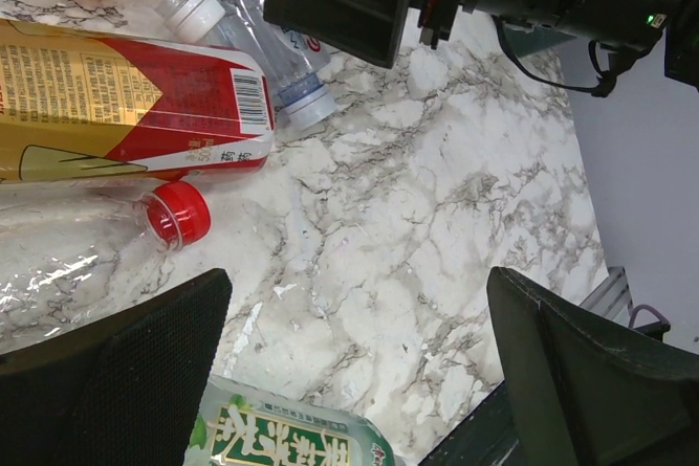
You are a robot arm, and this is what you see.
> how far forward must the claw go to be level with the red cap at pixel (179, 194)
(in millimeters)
68 millimeters.
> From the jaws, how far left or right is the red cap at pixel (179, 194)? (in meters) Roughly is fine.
For the red cap at pixel (179, 194): 0.09 meters to the left.
